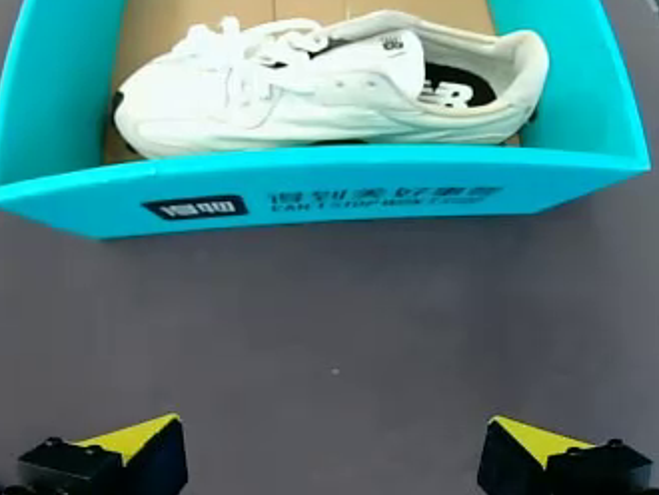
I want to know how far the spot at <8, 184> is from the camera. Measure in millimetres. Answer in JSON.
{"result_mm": 162}
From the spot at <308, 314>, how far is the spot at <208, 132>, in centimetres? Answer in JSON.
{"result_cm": 14.7}
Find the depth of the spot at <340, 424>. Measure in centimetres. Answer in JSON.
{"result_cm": 29.7}
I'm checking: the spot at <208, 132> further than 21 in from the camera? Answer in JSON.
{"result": false}
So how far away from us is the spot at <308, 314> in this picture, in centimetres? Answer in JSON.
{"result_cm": 30.6}
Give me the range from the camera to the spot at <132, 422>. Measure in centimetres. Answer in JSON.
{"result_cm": 28.3}
